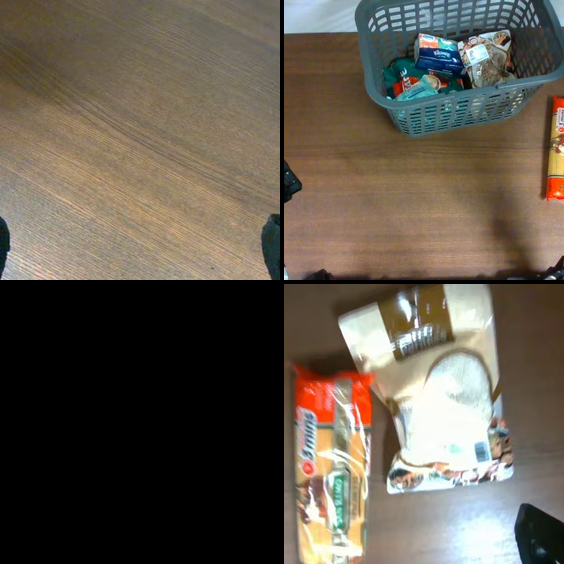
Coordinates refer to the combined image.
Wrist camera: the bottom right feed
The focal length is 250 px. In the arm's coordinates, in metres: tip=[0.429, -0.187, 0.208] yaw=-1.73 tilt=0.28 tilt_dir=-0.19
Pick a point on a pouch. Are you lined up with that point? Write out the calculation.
Pouch: pixel (449, 400)
Going straight down, the gripper lands at: (391, 426)
Offset right in the image ≈ 0.063 m
Offset up in the image ≈ 0.032 m
Image right, in the arm's axes = (cos(yaw), sin(yaw)) = (cos(-1.73), sin(-1.73)) = (-0.159, -0.987)
Image up, in the arm's axes = (-sin(yaw), cos(yaw)) = (0.987, -0.159)
Move = offset right × image right + offset up × image up = 0.063 × (-0.159, -0.987) + 0.032 × (0.987, -0.159) = (0.022, -0.067) m
New position = tip + move = (0.429, -0.187) + (0.022, -0.067) = (0.451, -0.254) m
Length of the move = √(0.022² + (-0.067)²) = 0.071 m
Lined up (within 0.02 m)? 0.071 ≥ 0.02, so no
